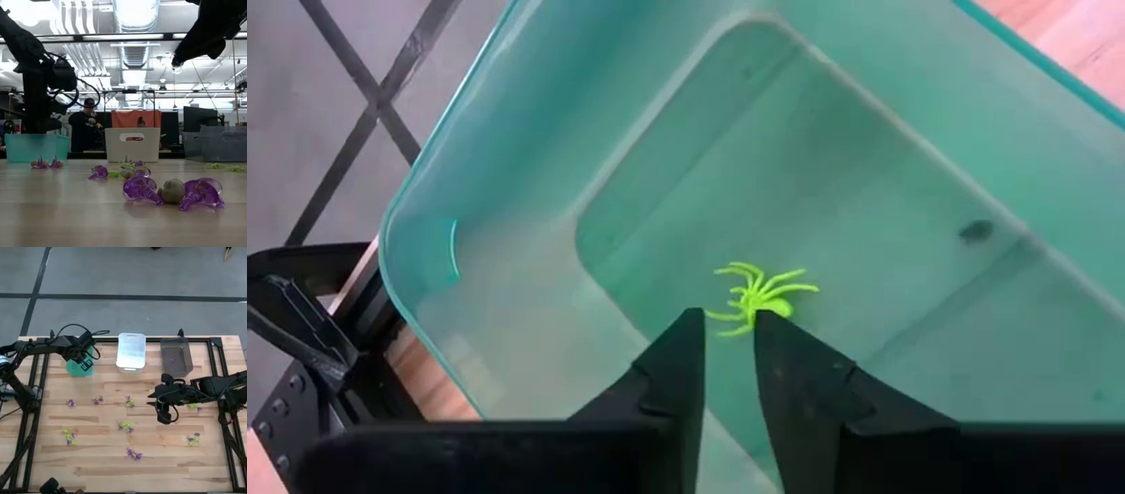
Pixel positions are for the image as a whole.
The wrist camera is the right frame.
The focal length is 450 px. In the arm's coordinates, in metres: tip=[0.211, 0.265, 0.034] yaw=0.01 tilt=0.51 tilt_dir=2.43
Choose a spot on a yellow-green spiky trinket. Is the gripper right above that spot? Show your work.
Yellow-green spiky trinket: at (761, 290)
Where the gripper would land: (765, 308)
Offset right in the image: about -0.001 m
Offset up in the image: about 0.005 m
Image right, in the arm's axes = (cos(yaw), sin(yaw)) = (cos(0.01), sin(0.01)) = (1.000, 0.010)
Image up, in the arm's axes = (-sin(yaw), cos(yaw)) = (-0.010, 1.000)
Move = offset right * image right + offset up * image up = -0.001 * (1.000, 0.010) + 0.005 * (-0.010, 1.000) = (-0.001, 0.005) m
Target = tip + move = (0.211, 0.265) + (-0.001, 0.005) = (0.210, 0.270) m
Length of the move = sqrt((-0.001)^2 + 0.005^2) = 0.005 m
Lined up (within 0.02 m)? 0.005 < 0.02, so yes
